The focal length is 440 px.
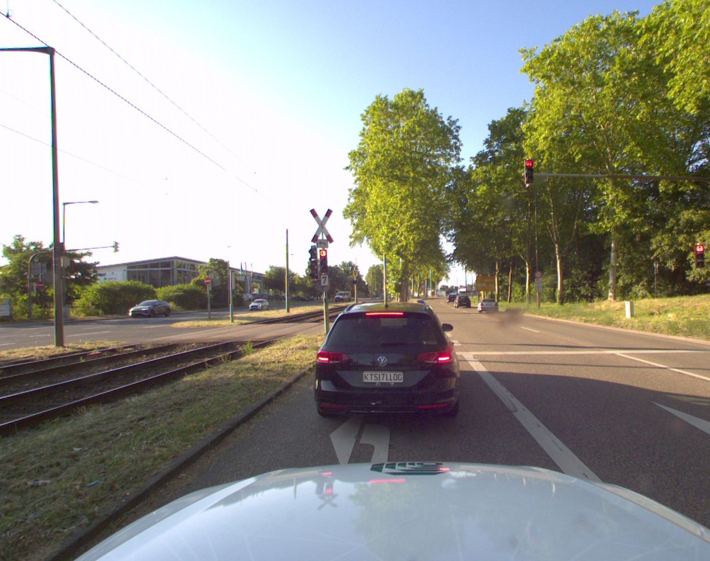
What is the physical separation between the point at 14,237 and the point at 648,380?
49733 millimetres

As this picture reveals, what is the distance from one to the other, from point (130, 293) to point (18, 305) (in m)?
12.5

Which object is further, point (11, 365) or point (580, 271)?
point (580, 271)

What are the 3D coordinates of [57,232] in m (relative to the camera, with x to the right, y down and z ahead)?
(-9.73, -1.56, 15.91)

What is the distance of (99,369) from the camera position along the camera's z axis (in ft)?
37.3

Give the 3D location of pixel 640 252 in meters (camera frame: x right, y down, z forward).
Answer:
(21.52, -2.07, 31.15)

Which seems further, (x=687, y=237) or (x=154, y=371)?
(x=687, y=237)

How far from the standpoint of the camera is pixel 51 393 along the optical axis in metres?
8.38

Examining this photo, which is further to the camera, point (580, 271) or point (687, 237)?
point (580, 271)

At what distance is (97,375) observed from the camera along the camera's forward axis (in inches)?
380

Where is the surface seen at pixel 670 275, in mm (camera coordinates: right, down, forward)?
(24827, -407, 32302)

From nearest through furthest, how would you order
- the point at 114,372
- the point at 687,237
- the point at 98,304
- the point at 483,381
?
the point at 483,381 → the point at 114,372 → the point at 687,237 → the point at 98,304

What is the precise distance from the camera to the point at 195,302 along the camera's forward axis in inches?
2620

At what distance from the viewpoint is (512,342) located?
13737 mm

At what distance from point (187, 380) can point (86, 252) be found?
4245 centimetres

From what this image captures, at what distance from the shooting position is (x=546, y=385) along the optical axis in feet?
23.3

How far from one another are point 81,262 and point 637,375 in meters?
49.5

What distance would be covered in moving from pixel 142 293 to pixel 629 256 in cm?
4997

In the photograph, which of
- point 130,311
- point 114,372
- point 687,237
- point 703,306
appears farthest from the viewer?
point 130,311

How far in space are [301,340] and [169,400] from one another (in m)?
7.93

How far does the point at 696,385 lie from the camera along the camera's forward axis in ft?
22.1

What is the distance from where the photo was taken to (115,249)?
3662 centimetres

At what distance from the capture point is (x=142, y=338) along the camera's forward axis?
64.2 feet
